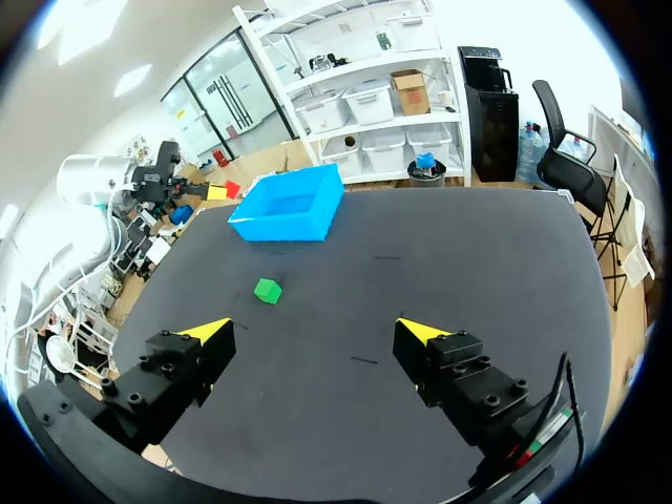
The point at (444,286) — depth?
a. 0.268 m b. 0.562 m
a. 0.268 m

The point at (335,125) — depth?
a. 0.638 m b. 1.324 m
b. 1.324 m

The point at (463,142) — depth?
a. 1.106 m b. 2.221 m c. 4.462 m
a. 1.106 m

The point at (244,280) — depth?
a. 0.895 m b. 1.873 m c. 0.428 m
c. 0.428 m

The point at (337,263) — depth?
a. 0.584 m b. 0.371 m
b. 0.371 m

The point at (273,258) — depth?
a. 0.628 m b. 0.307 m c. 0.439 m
c. 0.439 m

